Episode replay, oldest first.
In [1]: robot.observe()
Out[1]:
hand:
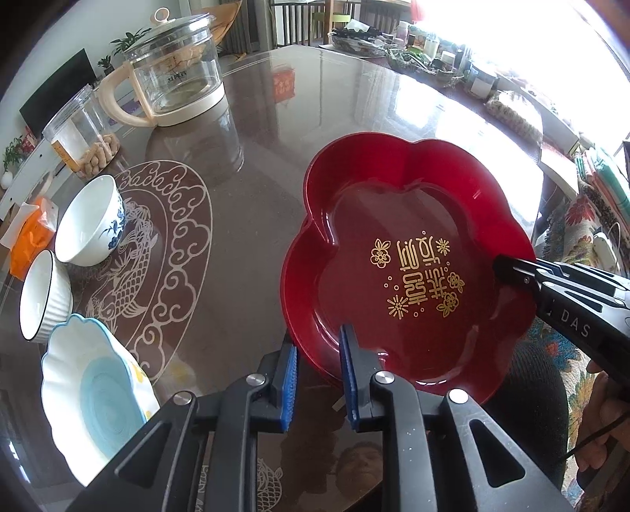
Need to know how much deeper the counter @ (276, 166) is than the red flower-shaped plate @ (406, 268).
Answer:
Behind the red flower-shaped plate @ (406, 268), at a greater camera distance, sits the counter @ (276, 166), by 9.3 centimetres.
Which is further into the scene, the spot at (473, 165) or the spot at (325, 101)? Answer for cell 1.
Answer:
Between the spot at (473, 165) and the spot at (325, 101), the object deeper in the scene is the spot at (325, 101).
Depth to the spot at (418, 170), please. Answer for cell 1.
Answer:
The spot at (418, 170) is at a depth of 16.9 centimetres.
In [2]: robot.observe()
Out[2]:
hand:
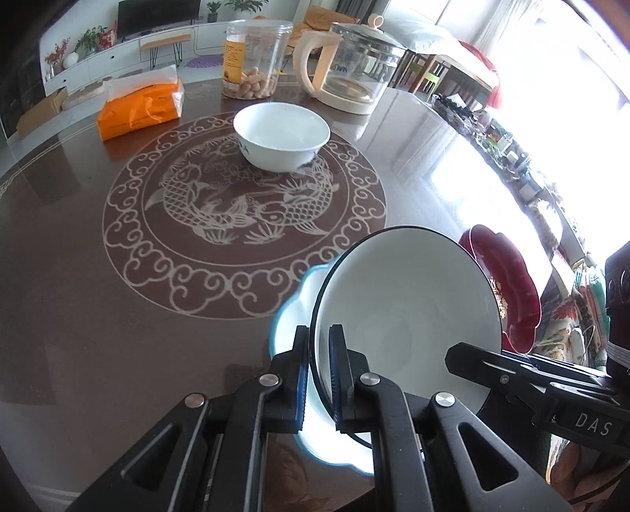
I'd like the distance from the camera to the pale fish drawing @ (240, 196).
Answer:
Measured from the camera, the pale fish drawing @ (240, 196) is 24.8 centimetres away.
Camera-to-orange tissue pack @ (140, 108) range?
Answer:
Measured from the camera, the orange tissue pack @ (140, 108) is 22.7 centimetres away.
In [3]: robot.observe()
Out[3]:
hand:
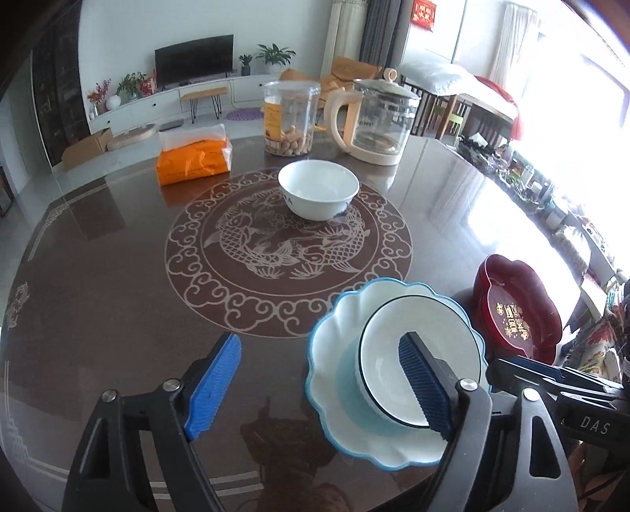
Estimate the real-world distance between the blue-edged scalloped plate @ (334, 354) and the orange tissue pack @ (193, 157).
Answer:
The real-world distance between the blue-edged scalloped plate @ (334, 354) and the orange tissue pack @ (193, 157) is approximately 40.2 centimetres.
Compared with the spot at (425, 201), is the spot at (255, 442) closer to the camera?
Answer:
yes
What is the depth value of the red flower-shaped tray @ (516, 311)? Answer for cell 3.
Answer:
The distance between the lens and the red flower-shaped tray @ (516, 311) is 26.3 centimetres.
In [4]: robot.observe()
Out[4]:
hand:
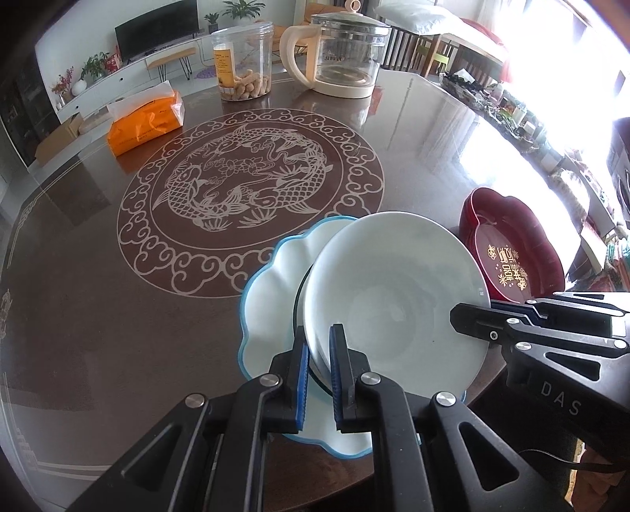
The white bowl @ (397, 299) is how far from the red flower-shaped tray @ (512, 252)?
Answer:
Measured in 3D, the distance from the red flower-shaped tray @ (512, 252) to the white bowl @ (397, 299) is 21.2 centimetres.
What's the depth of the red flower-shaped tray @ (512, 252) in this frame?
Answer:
The scene depth at the red flower-shaped tray @ (512, 252) is 23.5 centimetres.
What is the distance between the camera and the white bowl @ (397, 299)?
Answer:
The white bowl @ (397, 299) sits 15.7 centimetres from the camera.
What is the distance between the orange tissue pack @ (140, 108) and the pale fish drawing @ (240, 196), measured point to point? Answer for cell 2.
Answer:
As the crow flies, the orange tissue pack @ (140, 108) to the pale fish drawing @ (240, 196) is 24.9 centimetres.
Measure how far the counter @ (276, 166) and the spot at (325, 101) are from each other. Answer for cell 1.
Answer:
The real-world distance between the counter @ (276, 166) and the spot at (325, 101) is approximately 17.2 centimetres.
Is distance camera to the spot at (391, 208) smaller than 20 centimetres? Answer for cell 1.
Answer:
yes
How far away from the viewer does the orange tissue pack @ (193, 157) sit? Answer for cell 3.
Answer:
The image puts the orange tissue pack @ (193, 157) at a depth of 36.3 centimetres.
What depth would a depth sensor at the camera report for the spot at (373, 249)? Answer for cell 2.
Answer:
The scene depth at the spot at (373, 249) is 12.5 centimetres.
